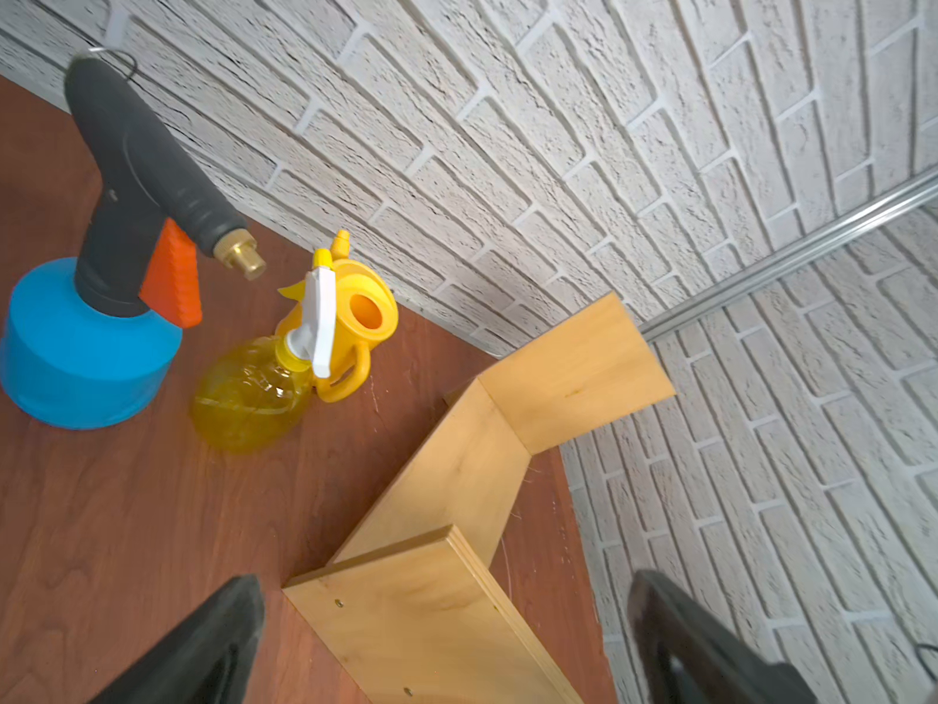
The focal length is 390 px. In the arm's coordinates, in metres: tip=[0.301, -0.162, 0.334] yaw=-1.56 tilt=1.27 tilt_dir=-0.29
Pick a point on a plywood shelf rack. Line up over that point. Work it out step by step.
Plywood shelf rack: pixel (479, 464)
Going straight down, the gripper lands at: (129, 664)
Gap right in the picture ≈ 0.295 m
Gap up in the picture ≈ 0.210 m
Picture right, in the arm's axes = (cos(yaw), sin(yaw)) = (cos(-1.56), sin(-1.56)) = (0.011, -1.000)
Picture up, in the arm's axes = (-sin(yaw), cos(yaw)) = (1.000, 0.011)
Move = gap right × picture right + gap up × picture up = 0.295 × (0.011, -1.000) + 0.210 × (1.000, 0.011) = (0.213, -0.293) m
Target = tip + move = (0.301, -0.162) + (0.213, -0.293) = (0.514, -0.455) m
Length of the move = √(0.213² + (-0.293)²) = 0.362 m
Lined up before moving (within 0.02 m)? 0.362 ≥ 0.02, so no
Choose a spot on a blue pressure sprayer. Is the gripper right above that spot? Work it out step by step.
Blue pressure sprayer: pixel (84, 359)
Going straight down, the gripper lands at: (129, 664)
Gap right in the picture ≈ -0.106 m
Gap up in the picture ≈ 0.138 m
Picture right, in the arm's axes = (cos(yaw), sin(yaw)) = (cos(-1.56), sin(-1.56)) = (0.011, -1.000)
Picture up, in the arm's axes = (-sin(yaw), cos(yaw)) = (1.000, 0.011)
Move = gap right × picture right + gap up × picture up = -0.106 × (0.011, -1.000) + 0.138 × (1.000, 0.011) = (0.137, 0.108) m
Target = tip + move = (0.301, -0.162) + (0.137, 0.108) = (0.438, -0.054) m
Length of the move = √(0.137² + 0.108²) = 0.174 m
Lined up (within 0.02 m)? 0.174 ≥ 0.02, so no
